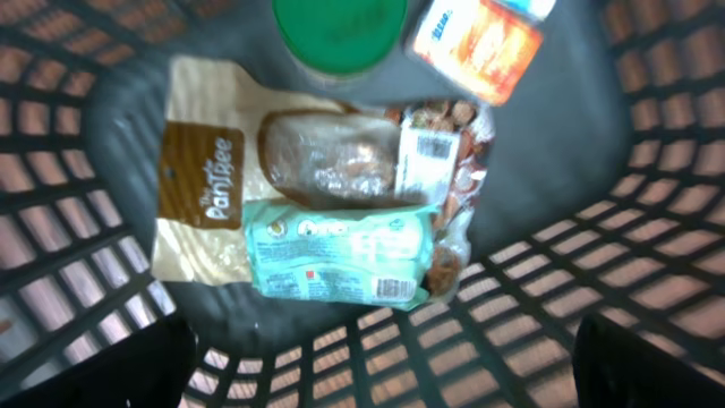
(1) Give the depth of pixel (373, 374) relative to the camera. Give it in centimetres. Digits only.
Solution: 21.7
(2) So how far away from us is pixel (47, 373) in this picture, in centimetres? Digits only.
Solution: 16.9
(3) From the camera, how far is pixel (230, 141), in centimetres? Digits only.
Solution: 24.0
